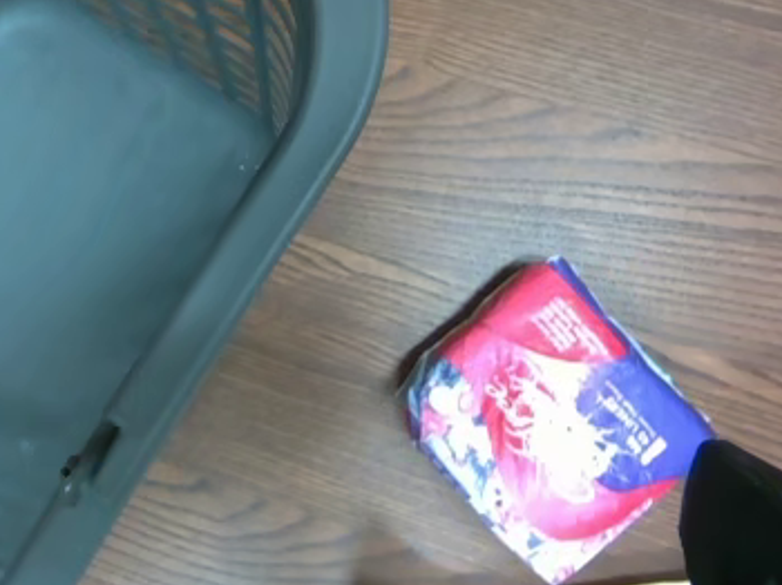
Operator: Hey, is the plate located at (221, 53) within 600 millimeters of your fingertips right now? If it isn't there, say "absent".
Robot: absent
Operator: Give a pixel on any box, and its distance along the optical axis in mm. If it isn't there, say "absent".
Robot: (557, 420), 377 millimeters
